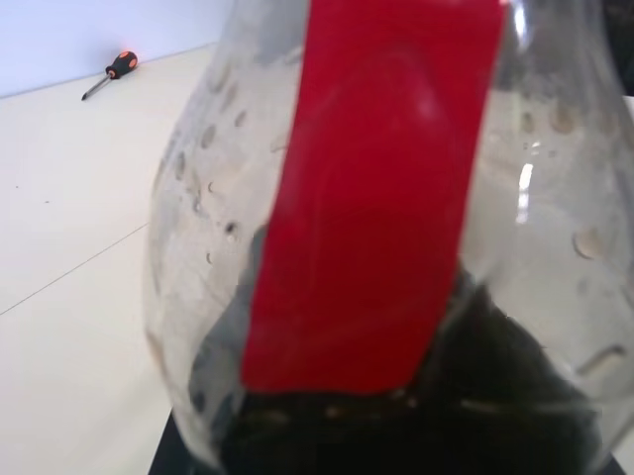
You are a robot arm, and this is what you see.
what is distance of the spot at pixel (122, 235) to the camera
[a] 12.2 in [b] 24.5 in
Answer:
a
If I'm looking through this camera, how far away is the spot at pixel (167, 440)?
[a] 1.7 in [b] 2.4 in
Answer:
b
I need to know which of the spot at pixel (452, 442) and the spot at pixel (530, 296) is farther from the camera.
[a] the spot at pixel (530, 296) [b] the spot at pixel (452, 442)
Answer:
a
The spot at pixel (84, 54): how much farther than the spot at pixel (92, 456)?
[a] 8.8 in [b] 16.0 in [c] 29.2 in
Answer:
b
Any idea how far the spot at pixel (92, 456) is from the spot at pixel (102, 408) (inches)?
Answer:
1.0 in.
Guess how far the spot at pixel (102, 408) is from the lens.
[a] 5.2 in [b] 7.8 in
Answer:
b
